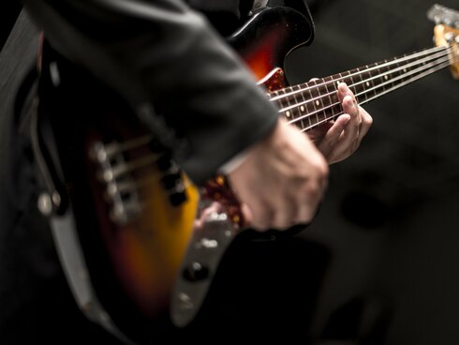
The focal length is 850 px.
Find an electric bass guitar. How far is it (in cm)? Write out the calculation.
Pixel: (159, 204)
Opposite edges: (66, 264), (448, 9)
Size in pixels = √((448 - 66)² + (264 - 9)²) = 459 px
Real size ≈ 70.0 cm
Distance from the camera = focal length · real size / size in pixels = 850 · 70.0 / 459 = 129.6 cm
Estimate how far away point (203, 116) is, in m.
1.173
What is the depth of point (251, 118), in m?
1.179
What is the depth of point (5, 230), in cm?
133.5
